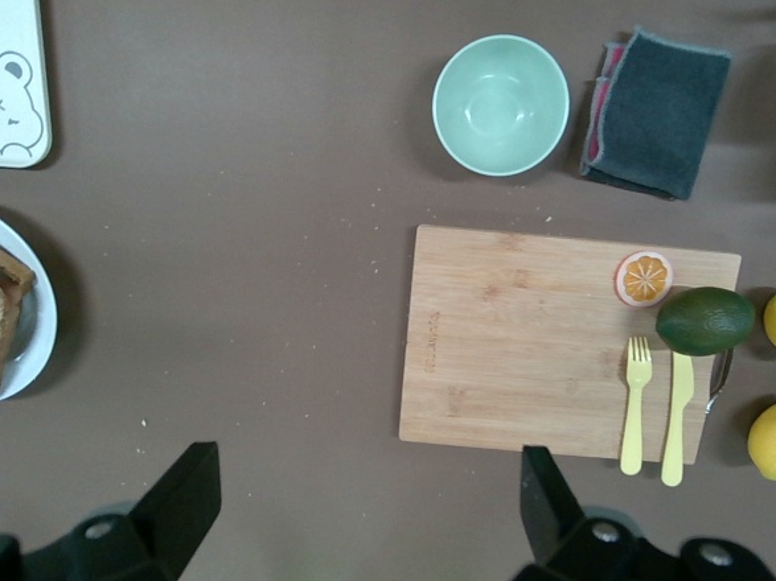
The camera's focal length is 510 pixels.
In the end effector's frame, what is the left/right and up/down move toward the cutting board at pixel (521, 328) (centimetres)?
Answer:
Right by 13.0 cm / down by 4.1 cm
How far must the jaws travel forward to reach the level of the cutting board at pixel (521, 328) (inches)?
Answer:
14.3 in
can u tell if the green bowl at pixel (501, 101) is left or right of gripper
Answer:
Right
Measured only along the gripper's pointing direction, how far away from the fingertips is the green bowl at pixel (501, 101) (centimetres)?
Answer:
34.4 cm
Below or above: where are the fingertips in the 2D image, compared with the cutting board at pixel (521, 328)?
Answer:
Below
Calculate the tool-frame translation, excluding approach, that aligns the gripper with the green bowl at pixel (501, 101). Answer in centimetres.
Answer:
Right by 10.2 cm / up by 18.3 cm
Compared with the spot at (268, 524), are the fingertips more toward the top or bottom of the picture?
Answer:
Top
